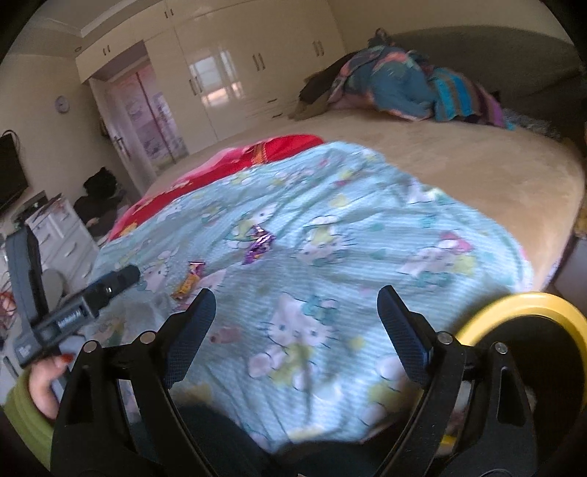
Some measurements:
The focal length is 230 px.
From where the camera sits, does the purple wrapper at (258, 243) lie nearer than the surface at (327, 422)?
no
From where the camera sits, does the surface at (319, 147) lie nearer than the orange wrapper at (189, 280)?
no
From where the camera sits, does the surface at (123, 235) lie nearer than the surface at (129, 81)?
yes
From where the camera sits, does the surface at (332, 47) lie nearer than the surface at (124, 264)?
no
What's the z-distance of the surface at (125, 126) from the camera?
Looks like 238.1 centimeters.
